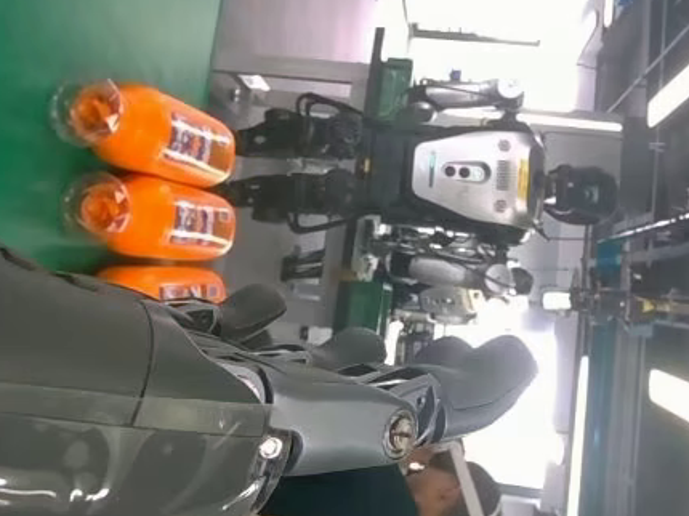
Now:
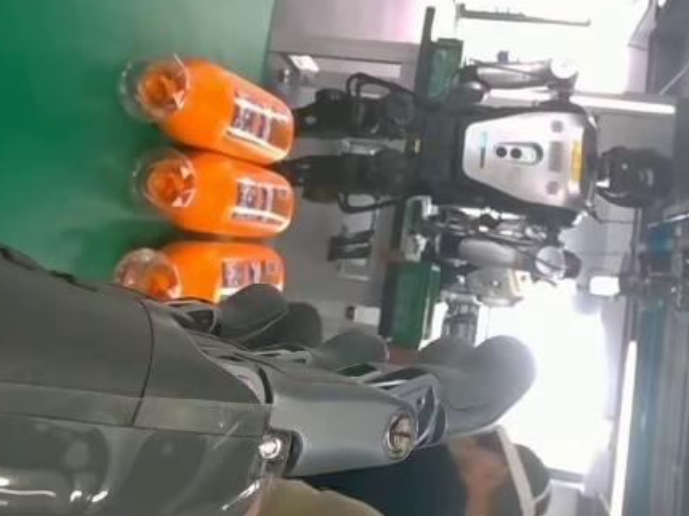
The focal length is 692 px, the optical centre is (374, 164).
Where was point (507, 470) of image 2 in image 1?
[458, 490]
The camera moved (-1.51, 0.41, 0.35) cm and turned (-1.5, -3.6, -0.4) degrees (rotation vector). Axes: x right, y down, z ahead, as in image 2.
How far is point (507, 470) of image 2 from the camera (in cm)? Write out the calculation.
In image 1: (458, 490)
Lens distortion: small
Corrected for the turn = (458, 490) rotated by (1.5, 3.6, 0.4) degrees = (499, 472)
Shift in x = 499 - 507 = -8 px, too small to triangulate
Depth ≈ 134.4 cm
